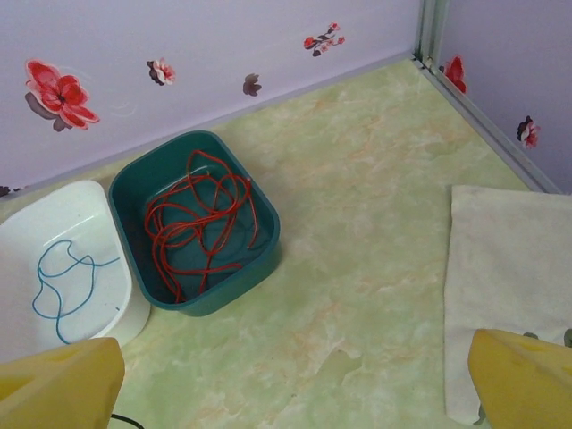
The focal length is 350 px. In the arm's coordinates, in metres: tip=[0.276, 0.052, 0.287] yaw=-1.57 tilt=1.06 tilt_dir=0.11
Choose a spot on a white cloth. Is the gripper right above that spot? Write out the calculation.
White cloth: at (509, 267)
Where the gripper would land: (360, 427)
Gap right in the picture ≈ 0.170 m
Gap up in the picture ≈ 0.135 m
Picture right, in the arm's axes = (cos(yaw), sin(yaw)) = (cos(-1.57), sin(-1.57)) = (0.001, -1.000)
Picture up, in the arm's axes = (-sin(yaw), cos(yaw)) = (1.000, 0.001)
Move = gap right × picture right + gap up × picture up = 0.170 × (0.001, -1.000) + 0.135 × (1.000, 0.001) = (0.135, -0.170) m
New position = tip + move = (0.276, 0.052) + (0.135, -0.170) = (0.411, -0.118) m
Length of the move = √(0.135² + (-0.170)²) = 0.217 m
Lined up (within 0.02 m)? 0.217 ≥ 0.02, so no
